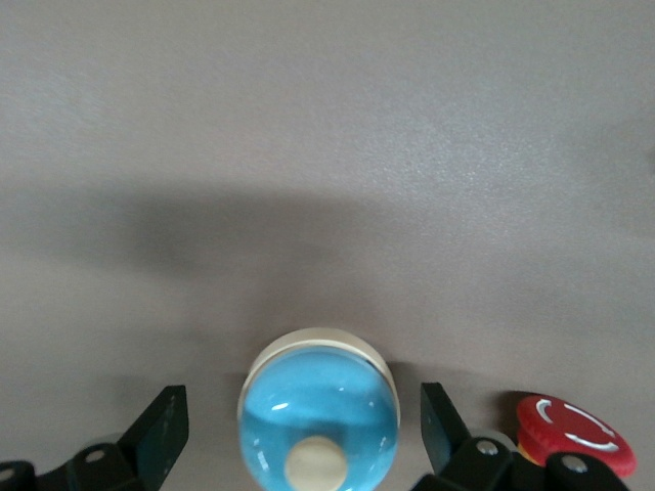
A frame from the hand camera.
Q: Reading across the image the way English is read, which one comes later, the blue bell or the red button at 568,438?
A: the red button
Q: If the camera image were flipped horizontally, on which side of the red button at 568,438 would the blue bell appear, left or right?
A: right
